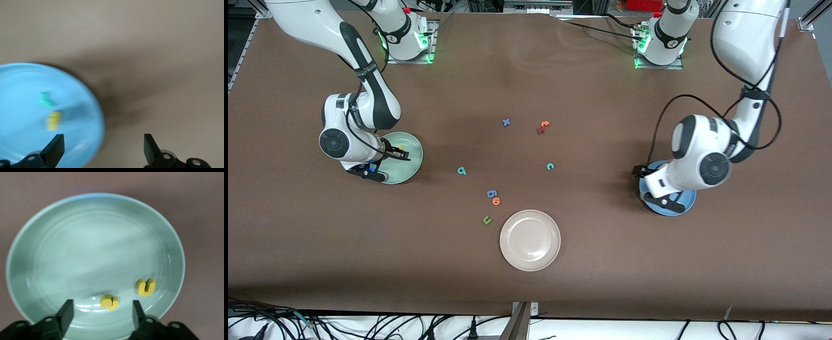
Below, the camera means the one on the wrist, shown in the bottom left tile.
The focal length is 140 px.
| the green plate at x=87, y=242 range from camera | 15.6 centimetres |
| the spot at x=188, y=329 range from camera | 9.9 centimetres |
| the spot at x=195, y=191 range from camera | 14.9 centimetres |
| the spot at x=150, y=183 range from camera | 14.1 centimetres |
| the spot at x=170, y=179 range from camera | 14.1 centimetres |
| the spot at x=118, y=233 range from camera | 15.6 centimetres |
